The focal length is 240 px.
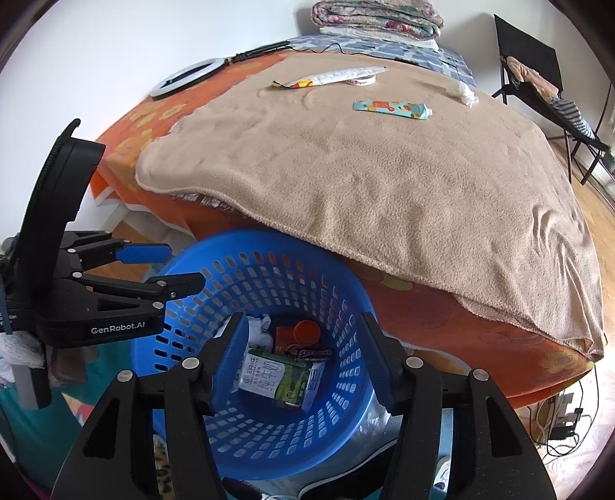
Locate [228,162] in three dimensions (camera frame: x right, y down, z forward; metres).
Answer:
(-0.075, -0.094, 0.219)

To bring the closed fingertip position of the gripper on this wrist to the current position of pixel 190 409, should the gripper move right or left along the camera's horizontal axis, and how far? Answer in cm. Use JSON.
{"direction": "left", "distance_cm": 3.3}

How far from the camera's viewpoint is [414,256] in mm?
153

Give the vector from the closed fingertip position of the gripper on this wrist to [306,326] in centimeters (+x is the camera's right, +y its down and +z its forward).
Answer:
(0.5, 8.4, 25.9)

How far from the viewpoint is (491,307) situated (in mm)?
130

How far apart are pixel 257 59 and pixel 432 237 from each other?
2.333ft

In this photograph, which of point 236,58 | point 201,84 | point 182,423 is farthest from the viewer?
point 236,58

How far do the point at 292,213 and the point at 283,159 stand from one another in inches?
2.76

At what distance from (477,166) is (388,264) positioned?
0.170m

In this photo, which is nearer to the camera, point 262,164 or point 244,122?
point 262,164

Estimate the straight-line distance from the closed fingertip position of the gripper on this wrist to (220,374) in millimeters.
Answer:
65

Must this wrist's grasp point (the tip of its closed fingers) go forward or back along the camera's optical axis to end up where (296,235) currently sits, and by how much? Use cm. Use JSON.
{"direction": "forward", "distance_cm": 3.9}

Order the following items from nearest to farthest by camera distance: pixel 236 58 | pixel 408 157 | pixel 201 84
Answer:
pixel 408 157, pixel 201 84, pixel 236 58

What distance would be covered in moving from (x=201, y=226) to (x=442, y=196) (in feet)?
0.970

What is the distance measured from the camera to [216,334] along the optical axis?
33.9cm

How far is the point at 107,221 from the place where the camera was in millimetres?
612

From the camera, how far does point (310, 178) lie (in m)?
0.195

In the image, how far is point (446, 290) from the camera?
5.44 inches

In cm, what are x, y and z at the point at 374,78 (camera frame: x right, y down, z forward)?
(12.0, -29.8, 30.3)

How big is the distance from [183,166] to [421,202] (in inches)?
9.66

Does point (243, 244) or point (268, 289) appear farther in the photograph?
point (268, 289)

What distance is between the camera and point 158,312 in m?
0.108

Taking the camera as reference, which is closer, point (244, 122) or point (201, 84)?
point (244, 122)

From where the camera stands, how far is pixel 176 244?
0.565 meters

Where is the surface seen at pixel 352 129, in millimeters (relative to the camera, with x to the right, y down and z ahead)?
(54, -136, 227)

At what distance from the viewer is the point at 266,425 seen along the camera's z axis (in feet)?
0.908

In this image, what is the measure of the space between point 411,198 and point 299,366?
29.1cm
